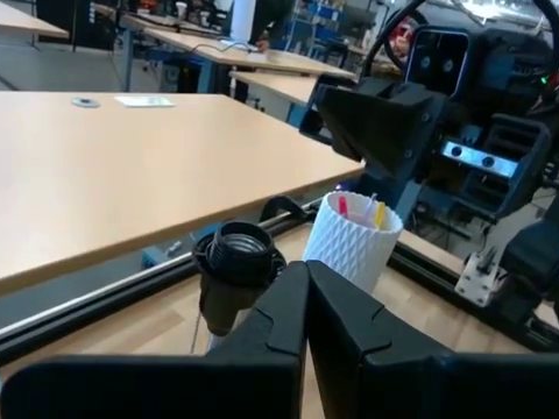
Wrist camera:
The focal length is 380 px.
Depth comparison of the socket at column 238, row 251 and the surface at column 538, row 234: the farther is the surface at column 538, row 234.
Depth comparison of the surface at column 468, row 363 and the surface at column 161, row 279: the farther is the surface at column 161, row 279.
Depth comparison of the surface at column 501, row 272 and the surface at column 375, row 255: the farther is the surface at column 501, row 272.
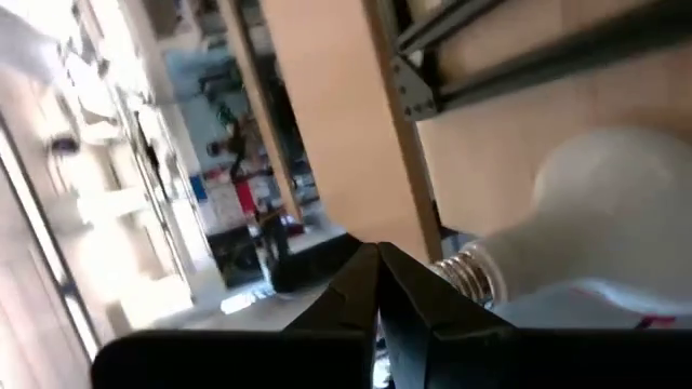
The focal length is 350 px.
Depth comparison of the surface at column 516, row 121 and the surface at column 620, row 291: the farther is the surface at column 516, row 121.
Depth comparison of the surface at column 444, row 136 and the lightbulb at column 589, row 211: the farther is the surface at column 444, row 136.
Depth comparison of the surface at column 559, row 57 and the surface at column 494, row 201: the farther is the surface at column 494, row 201.
